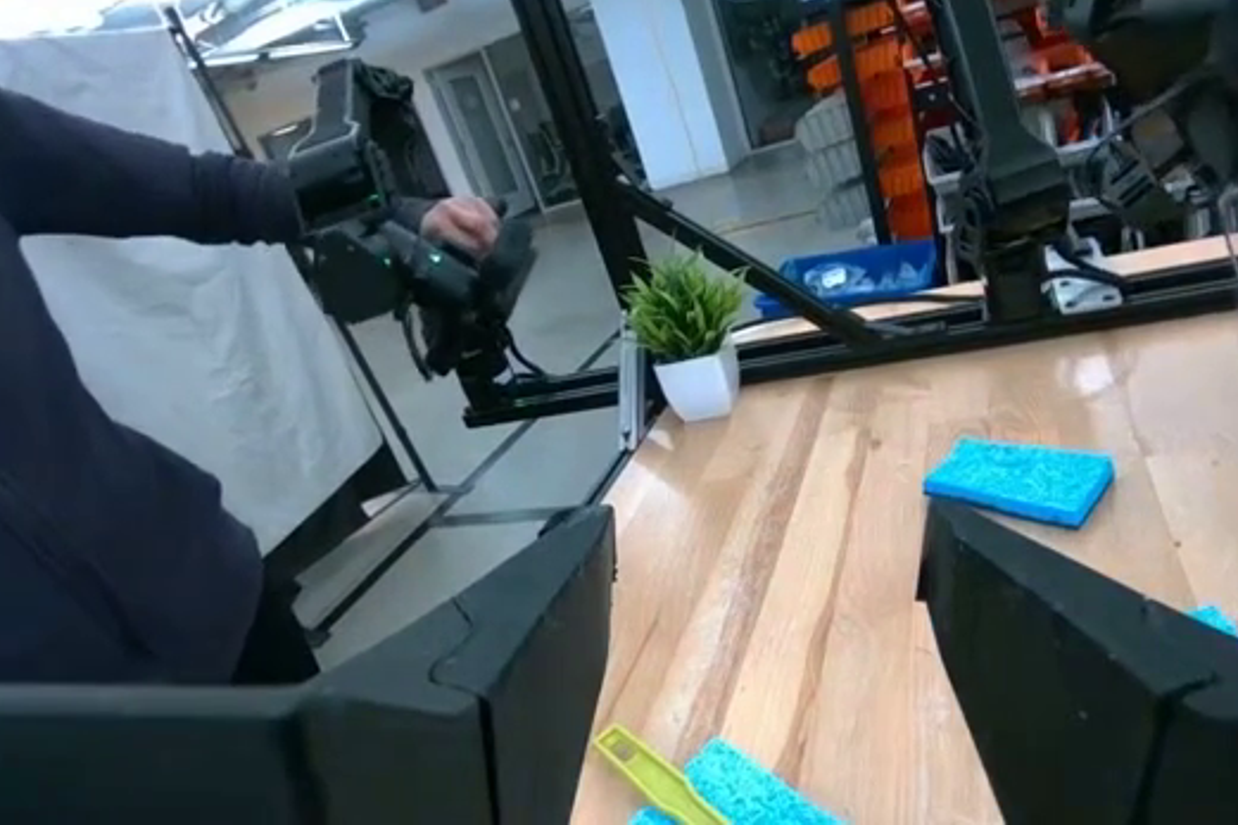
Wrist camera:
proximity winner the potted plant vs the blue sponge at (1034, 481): The blue sponge
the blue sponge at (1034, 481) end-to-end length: 105 millimetres
